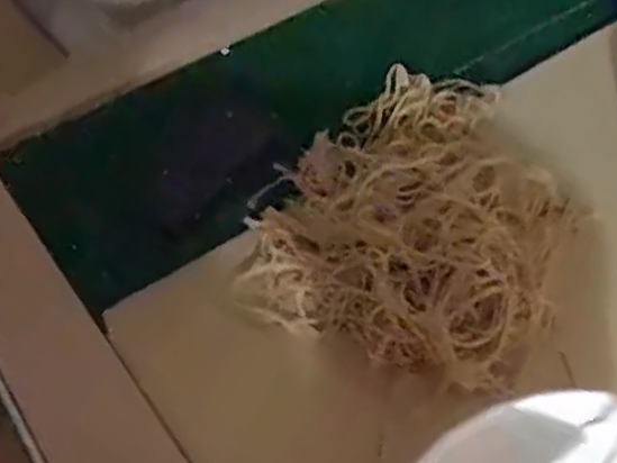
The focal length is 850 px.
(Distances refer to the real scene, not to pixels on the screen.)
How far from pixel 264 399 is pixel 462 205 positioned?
149 mm

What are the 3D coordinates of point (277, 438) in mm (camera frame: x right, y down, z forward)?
(-16, 108, 441)

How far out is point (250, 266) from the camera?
0.47 metres

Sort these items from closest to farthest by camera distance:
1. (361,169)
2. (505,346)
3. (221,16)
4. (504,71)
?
(505,346) < (361,169) < (504,71) < (221,16)

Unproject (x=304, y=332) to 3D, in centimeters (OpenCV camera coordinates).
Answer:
(-0.2, 5.3, 45.0)

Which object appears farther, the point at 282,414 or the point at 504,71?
the point at 504,71

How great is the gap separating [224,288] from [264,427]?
0.256ft

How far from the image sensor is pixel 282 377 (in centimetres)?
44.6

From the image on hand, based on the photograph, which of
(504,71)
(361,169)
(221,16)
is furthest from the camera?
(221,16)

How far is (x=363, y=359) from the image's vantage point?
44.1 centimetres

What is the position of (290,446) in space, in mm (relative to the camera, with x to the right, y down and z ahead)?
(-9, 111, 440)

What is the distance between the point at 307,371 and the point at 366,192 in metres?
0.10

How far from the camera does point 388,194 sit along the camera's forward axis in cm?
46.6

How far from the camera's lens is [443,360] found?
435mm

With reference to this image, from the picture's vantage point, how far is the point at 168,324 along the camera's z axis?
458 millimetres

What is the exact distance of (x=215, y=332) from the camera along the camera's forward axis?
0.45m

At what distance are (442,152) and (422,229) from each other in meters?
0.06

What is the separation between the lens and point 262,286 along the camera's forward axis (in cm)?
46.1

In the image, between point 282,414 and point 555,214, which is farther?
point 555,214

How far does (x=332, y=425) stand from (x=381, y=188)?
0.13 metres

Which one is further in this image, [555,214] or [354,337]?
[555,214]

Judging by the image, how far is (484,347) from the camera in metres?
0.43

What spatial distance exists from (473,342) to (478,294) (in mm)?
24
